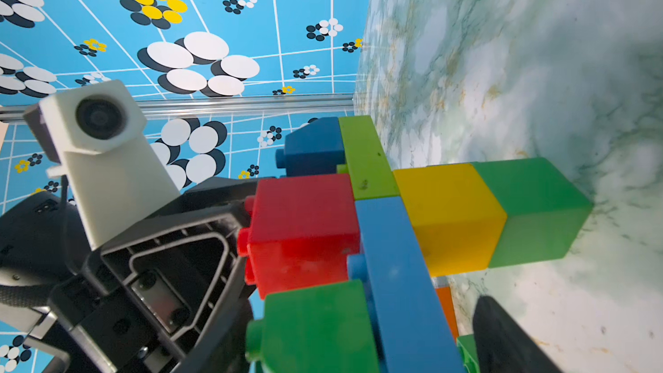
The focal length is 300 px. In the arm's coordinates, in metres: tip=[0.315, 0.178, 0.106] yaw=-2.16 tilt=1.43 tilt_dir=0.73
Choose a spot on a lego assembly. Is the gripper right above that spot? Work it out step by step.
Lego assembly: pixel (448, 217)
Going straight down, the gripper lands at: (617, 287)
Offset right in the picture ≈ -0.016 m
Offset up in the picture ≈ 0.022 m
Picture right, in the arm's axes = (cos(yaw), sin(yaw)) = (cos(-2.16), sin(-2.16)) = (-0.556, -0.831)
Picture up, in the arm's axes = (-sin(yaw), cos(yaw)) = (0.831, -0.556)
Move = offset right · picture right + offset up · picture up = -0.016 · (-0.556, -0.831) + 0.022 · (0.831, -0.556) = (0.027, 0.001) m
Goal = tip + move = (0.315, 0.178) + (0.027, 0.001) = (0.342, 0.179) m
Distance to move = √(0.027² + 0.001²) = 0.027 m
Lined up (within 0.02 m)? 0.027 ≥ 0.02, so no
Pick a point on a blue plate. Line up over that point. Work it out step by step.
Blue plate: pixel (401, 290)
Going straight down, the gripper lands at: (617, 287)
Offset right in the picture ≈ 0.009 m (measured in the arm's xy plane; from this camera angle, the point appears left of the landing spot)
Offset up in the picture ≈ 0.014 m
Picture right, in the arm's axes = (cos(yaw), sin(yaw)) = (cos(-2.16), sin(-2.16)) = (-0.556, -0.831)
Picture up, in the arm's axes = (-sin(yaw), cos(yaw)) = (0.831, -0.556)
Move = offset right · picture right + offset up · picture up = 0.009 · (-0.556, -0.831) + 0.014 · (0.831, -0.556) = (0.007, -0.015) m
Goal = tip + move = (0.315, 0.178) + (0.007, -0.015) = (0.322, 0.163) m
Distance to move = √(0.007² + (-0.015)²) = 0.017 m
Lined up already (within 0.02 m)? 0.017 < 0.02, so yes
